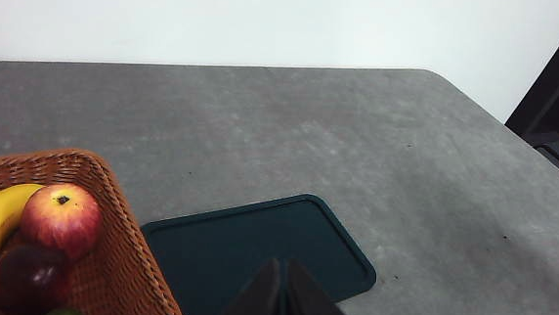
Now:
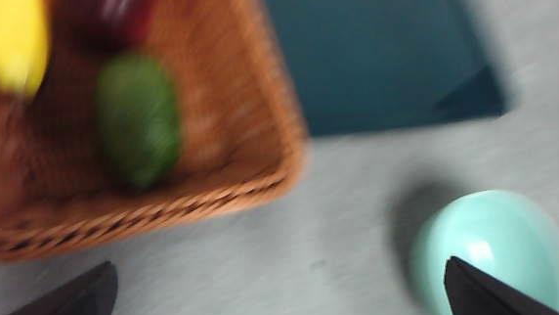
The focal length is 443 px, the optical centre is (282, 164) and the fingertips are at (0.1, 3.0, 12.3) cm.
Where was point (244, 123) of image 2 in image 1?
out of view
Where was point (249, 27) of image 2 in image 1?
[146, 270]
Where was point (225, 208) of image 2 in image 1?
out of view
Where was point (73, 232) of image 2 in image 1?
out of view
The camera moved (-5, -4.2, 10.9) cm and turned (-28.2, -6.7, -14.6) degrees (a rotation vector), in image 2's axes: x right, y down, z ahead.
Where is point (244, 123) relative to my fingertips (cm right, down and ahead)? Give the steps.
Match in image 1: out of view, so can't triangulate
Estimated depth ≈ 30.7 cm
Right of the camera = (x - centre x) × depth / focal length = (244 - 282) × 30.7 / 443 = -2.6 cm
Down from the camera = (y - centre y) × depth / focal length = (123 - 164) × 30.7 / 443 = -2.8 cm
From the fingertips = (right, down, depth) - fingertips = (-2.6, -2.8, 30.7) - (0.1, 3.0, 12.3) = (-2.7, -5.8, 18.4) cm
Would the fingertips close on that exact spot? no
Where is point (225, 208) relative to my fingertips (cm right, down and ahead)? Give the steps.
Match in image 1: out of view, so can't triangulate
Estimated depth ≈ 25.8 cm
Right of the camera = (x - centre x) × depth / focal length = (225 - 282) × 25.8 / 443 = -3.3 cm
Down from the camera = (y - centre y) × depth / focal length = (208 - 164) × 25.8 / 443 = 2.6 cm
From the fingertips = (right, down, depth) - fingertips = (-3.3, 2.6, 25.8) - (0.1, 3.0, 12.3) = (-3.4, -0.4, 13.5) cm
Would the fingertips close on that exact spot? no
